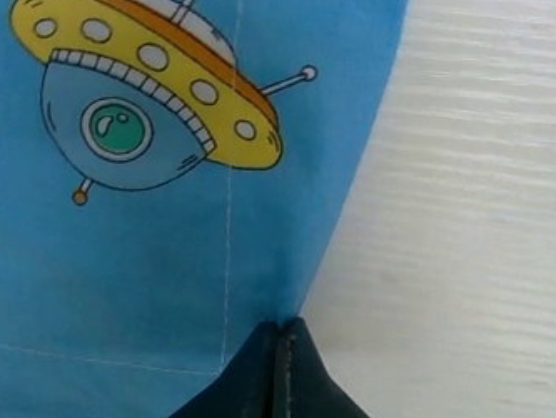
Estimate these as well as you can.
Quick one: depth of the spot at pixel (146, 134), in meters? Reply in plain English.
The distance from the camera to the spot at pixel (146, 134) is 0.137 meters.
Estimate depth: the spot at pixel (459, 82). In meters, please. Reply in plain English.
Measured from the camera, the spot at pixel (459, 82) is 0.130 meters away.
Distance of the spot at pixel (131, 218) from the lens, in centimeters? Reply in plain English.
From the viewpoint of this photo, the spot at pixel (131, 218) is 14.3 centimeters away.
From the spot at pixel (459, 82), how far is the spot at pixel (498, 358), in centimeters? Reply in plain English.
In the real scene, the spot at pixel (459, 82) and the spot at pixel (498, 358) are separated by 6.5 centimeters, point to point.
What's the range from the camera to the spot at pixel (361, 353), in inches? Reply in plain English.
Measured from the camera, the spot at pixel (361, 353) is 6.0 inches away.
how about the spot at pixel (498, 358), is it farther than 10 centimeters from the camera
yep
